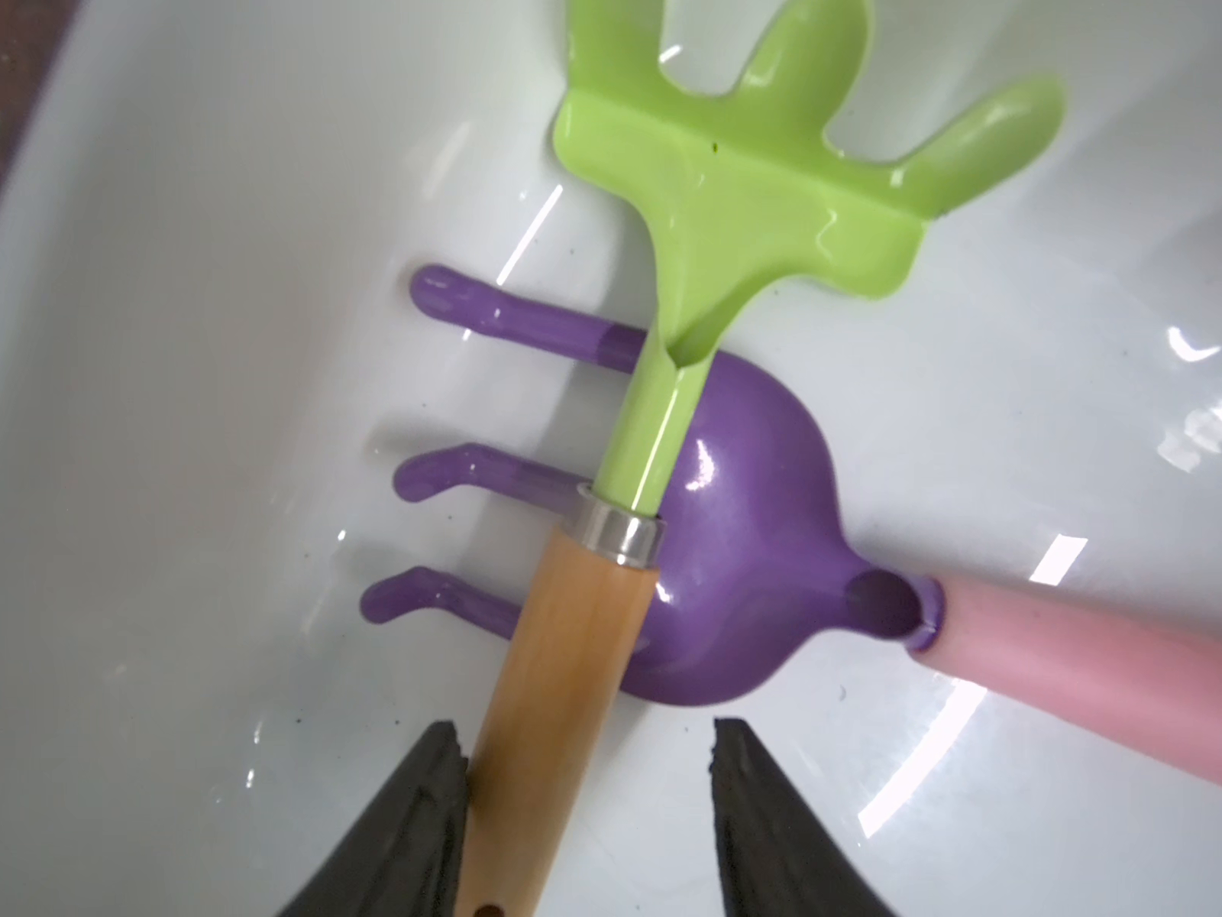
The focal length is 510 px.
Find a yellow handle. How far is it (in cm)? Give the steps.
Location: (588, 600)
Edges: (487, 714), (591, 753)
Span in the image = √((591 - 487)² + (753 - 714)²) = 111 px
Real span ≈ 2.0 cm
Depth = focal length × real span / span in the image = 510 × 2.0 / 111 = 9.2 cm
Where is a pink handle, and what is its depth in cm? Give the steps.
Location: (1133, 689)
Edges: (1117, 741), (1159, 626)
Span in the image = √((1159 - 1117)² + (741 - 626)²) = 122 px
Real span ≈ 2.1 cm
Depth = focal length × real span / span in the image = 510 × 2.1 / 122 = 8.8 cm
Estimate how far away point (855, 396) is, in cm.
10.3
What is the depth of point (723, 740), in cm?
8.8
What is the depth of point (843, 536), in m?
0.102
